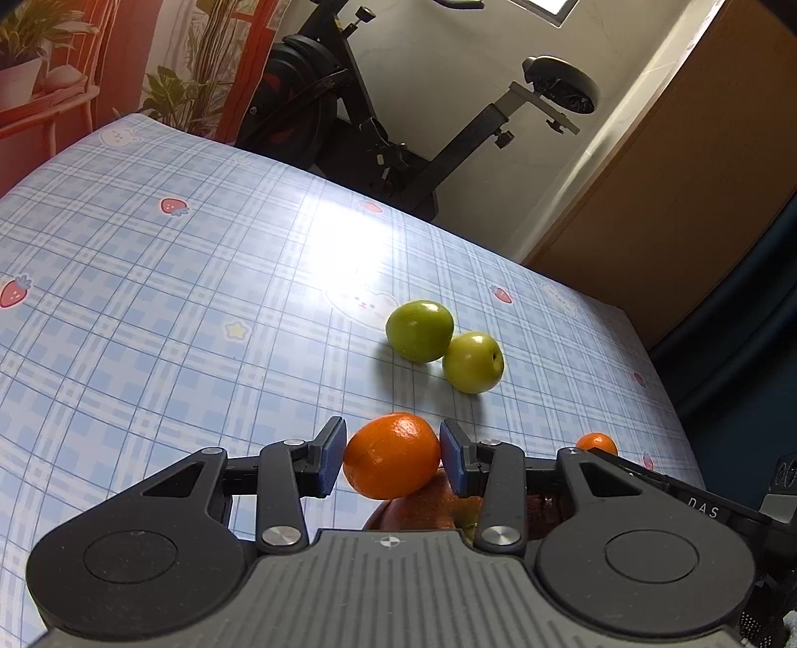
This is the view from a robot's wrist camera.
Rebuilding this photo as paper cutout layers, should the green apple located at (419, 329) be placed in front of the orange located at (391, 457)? no
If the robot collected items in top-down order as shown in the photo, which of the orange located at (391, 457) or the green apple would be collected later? the orange
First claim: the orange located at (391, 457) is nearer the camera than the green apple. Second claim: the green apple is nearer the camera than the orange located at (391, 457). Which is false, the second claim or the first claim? the second claim
